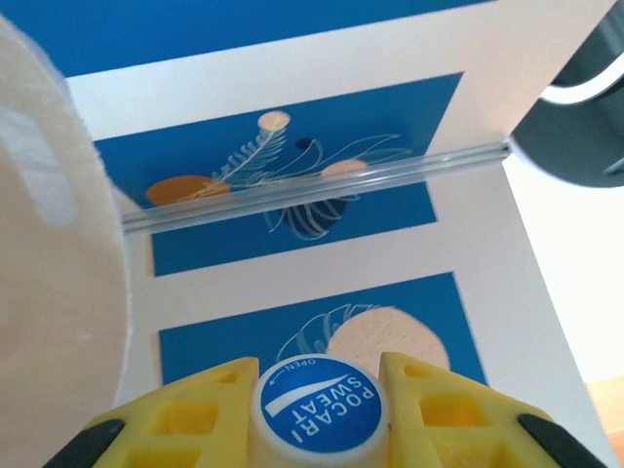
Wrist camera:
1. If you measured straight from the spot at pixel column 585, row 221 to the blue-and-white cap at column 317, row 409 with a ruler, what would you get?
In the real scene, the spot at pixel column 585, row 221 and the blue-and-white cap at column 317, row 409 are separated by 96.0 in, point to point.
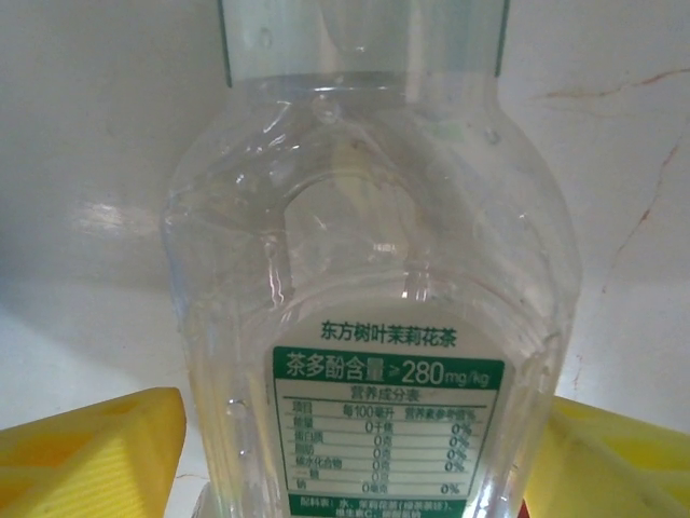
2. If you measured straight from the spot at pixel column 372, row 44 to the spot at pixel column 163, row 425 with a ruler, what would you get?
In the real scene, the spot at pixel column 372, row 44 and the spot at pixel column 163, row 425 are separated by 3.4 in, point to point.
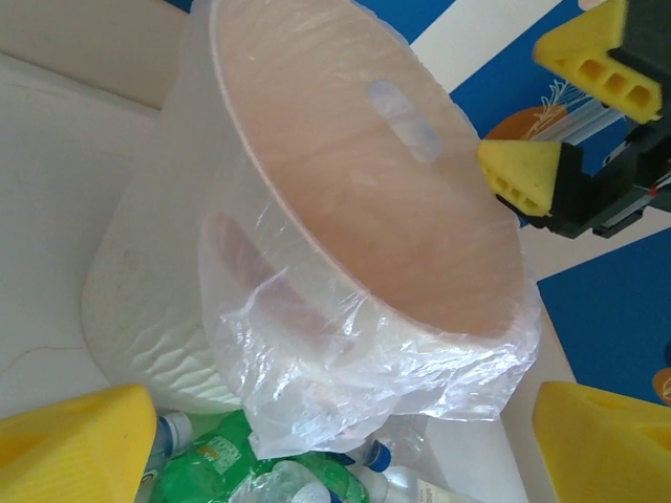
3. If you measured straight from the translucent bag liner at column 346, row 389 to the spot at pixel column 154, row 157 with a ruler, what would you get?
In the real scene, the translucent bag liner at column 346, row 389 and the spot at pixel column 154, row 157 are separated by 6.1 in, point to point.
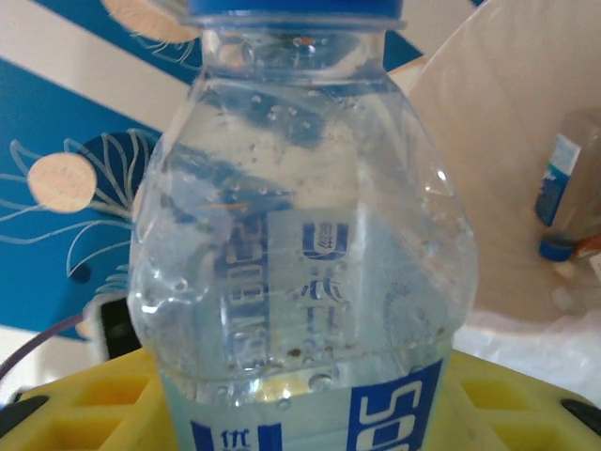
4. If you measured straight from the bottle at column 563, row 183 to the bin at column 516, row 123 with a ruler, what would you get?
In the real scene, the bottle at column 563, row 183 and the bin at column 516, row 123 are separated by 2.9 in, point to point.
